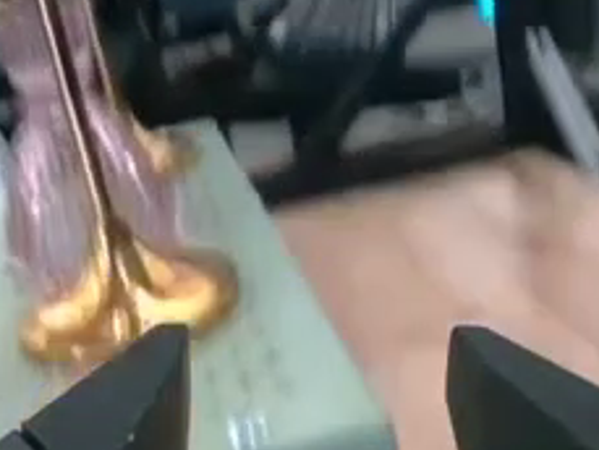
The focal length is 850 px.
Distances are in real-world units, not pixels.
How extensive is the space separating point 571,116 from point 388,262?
226 millimetres

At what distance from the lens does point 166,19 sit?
0.59 meters

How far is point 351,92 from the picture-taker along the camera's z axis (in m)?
0.77

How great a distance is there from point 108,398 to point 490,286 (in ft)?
1.55

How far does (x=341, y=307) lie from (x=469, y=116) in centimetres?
31.5

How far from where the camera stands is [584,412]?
0.08 m

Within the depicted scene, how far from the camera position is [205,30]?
24.58 inches

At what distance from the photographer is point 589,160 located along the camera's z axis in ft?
2.29

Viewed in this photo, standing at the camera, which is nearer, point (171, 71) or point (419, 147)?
point (171, 71)

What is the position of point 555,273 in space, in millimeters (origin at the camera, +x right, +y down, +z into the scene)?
(158, 30, 537)

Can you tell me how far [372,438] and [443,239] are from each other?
447 millimetres

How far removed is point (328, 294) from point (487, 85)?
0.30m

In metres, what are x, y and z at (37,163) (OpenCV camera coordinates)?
(-0.086, -0.020, 0.274)

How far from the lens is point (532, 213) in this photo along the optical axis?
634mm

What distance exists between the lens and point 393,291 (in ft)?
1.82

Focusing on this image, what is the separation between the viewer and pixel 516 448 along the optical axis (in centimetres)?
8.7

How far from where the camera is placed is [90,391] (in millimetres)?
84

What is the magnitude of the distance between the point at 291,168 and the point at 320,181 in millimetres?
29

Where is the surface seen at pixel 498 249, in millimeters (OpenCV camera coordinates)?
(133, 17, 583)
